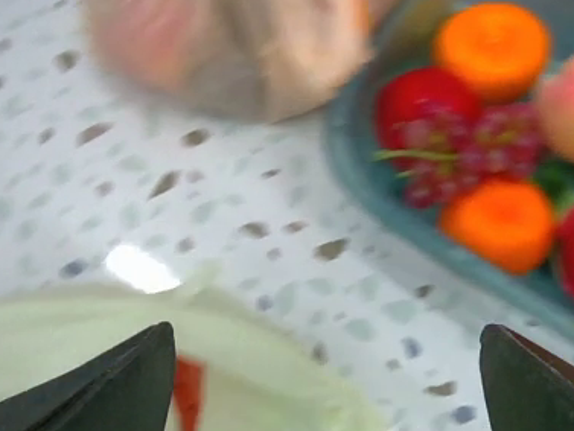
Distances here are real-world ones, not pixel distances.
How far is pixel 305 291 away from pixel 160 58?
0.19m

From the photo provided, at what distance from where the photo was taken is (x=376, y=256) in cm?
43.6

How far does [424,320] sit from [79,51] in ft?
1.16

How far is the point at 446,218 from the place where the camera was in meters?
0.39

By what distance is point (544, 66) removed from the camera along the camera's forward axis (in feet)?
1.47

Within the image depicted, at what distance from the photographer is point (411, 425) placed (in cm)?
38.8

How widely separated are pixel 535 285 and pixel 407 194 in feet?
0.38

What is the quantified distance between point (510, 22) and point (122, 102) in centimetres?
30.5

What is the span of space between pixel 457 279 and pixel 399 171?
94 millimetres

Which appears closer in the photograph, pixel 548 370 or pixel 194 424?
pixel 548 370

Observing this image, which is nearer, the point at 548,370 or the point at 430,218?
the point at 548,370

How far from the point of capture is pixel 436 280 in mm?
427

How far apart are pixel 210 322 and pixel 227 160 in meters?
0.23

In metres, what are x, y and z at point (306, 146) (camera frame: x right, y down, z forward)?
(0.016, -0.053, 0.474)

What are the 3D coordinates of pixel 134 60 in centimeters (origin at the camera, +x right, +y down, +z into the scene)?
(-10.4, -10.6, 43.0)

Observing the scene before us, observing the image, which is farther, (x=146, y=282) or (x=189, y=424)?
(x=146, y=282)

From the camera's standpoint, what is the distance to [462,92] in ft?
1.35

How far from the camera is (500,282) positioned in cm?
34.3

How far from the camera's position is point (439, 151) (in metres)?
0.38

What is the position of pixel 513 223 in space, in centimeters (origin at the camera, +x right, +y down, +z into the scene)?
(14.6, 0.5, 37.6)

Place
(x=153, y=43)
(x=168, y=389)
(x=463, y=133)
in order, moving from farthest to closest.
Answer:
(x=153, y=43)
(x=463, y=133)
(x=168, y=389)

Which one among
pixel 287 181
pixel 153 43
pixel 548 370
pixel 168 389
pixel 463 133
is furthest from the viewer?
pixel 287 181

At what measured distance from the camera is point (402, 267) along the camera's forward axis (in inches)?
17.02
